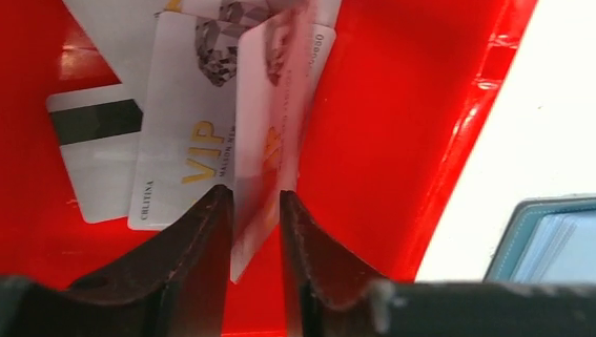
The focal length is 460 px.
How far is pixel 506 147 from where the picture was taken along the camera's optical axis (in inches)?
8.77

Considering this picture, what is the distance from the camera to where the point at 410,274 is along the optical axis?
129mm

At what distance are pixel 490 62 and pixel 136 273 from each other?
82mm

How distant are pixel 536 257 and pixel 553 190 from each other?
4.0 cm

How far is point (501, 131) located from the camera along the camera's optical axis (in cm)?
21.7

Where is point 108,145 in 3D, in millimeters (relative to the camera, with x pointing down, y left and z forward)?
(-8, 67, 156)

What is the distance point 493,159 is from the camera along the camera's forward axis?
22.5 cm

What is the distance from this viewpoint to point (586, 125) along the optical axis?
0.229m

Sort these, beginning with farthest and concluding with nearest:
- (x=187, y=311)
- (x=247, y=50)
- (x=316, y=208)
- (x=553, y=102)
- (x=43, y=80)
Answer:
(x=553, y=102) → (x=316, y=208) → (x=43, y=80) → (x=247, y=50) → (x=187, y=311)

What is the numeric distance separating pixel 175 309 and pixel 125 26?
4.02 inches

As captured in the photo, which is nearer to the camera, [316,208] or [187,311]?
[187,311]

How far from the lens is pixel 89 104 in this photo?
146mm

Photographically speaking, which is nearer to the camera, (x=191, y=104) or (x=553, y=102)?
(x=191, y=104)

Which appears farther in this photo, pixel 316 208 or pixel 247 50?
pixel 316 208

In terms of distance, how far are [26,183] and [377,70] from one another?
0.392 feet

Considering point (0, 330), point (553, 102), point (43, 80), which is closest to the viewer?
point (0, 330)

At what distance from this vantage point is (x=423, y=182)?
0.116 meters

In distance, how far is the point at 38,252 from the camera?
167 millimetres

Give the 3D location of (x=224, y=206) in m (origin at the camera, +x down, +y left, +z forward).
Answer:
(0.011, 0.021, 0.127)

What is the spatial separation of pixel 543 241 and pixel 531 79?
98 millimetres

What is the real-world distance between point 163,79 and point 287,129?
0.147ft

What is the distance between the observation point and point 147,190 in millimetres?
169

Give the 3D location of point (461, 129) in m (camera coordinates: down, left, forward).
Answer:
(-0.009, -0.037, 0.106)
